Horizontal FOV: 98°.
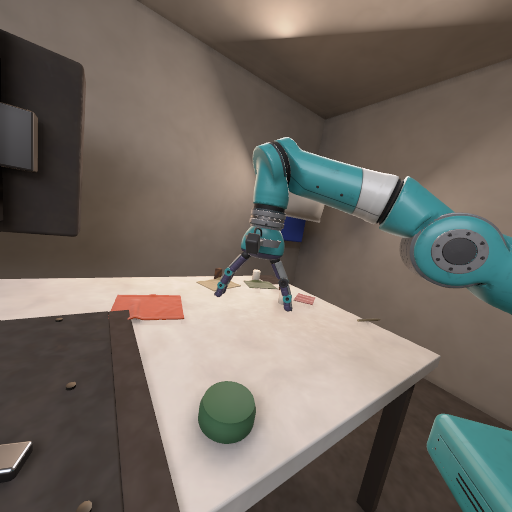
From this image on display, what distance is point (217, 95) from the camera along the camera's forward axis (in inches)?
84.37

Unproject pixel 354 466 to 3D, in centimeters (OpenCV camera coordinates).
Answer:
(49.9, 106.5, 112.3)

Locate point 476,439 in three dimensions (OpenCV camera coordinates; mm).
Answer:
(307, 255, 309)

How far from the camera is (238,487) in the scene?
0.32 meters

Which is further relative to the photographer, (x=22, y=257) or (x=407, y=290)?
(x=407, y=290)

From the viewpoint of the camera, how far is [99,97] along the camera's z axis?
1.67m

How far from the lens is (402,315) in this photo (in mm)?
2142

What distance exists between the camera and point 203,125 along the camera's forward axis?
2.13 meters

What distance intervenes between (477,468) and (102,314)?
2.916 ft

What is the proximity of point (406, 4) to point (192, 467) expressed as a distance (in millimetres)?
2401

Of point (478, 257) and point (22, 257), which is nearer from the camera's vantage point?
point (478, 257)

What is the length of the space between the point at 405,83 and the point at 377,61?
1.385 feet

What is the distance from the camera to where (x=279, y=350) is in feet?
2.27

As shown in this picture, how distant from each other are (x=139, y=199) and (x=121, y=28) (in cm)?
123.7

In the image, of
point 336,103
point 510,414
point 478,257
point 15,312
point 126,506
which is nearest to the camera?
point 478,257

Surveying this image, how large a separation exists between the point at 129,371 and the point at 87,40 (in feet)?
7.45

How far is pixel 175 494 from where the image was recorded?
0.983 feet

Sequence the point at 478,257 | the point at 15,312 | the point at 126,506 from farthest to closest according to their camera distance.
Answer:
the point at 15,312 → the point at 126,506 → the point at 478,257

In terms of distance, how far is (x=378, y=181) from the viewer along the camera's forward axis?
285 mm

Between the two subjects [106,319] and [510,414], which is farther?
[510,414]

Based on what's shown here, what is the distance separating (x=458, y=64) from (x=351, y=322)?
7.533ft

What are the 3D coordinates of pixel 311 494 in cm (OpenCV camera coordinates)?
(24.4, 104.7, 97.4)

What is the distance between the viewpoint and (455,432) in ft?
1.05
